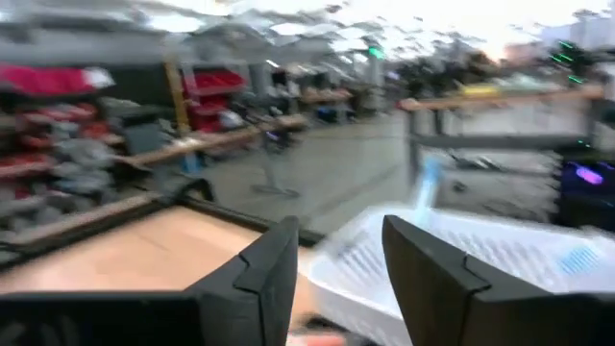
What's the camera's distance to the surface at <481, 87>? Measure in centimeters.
225.1

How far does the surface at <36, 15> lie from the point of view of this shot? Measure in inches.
152.9

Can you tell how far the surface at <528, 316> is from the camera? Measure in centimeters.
4.4

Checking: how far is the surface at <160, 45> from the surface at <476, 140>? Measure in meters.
4.659

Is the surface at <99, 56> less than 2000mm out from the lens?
No.

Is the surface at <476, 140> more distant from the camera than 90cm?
Yes.

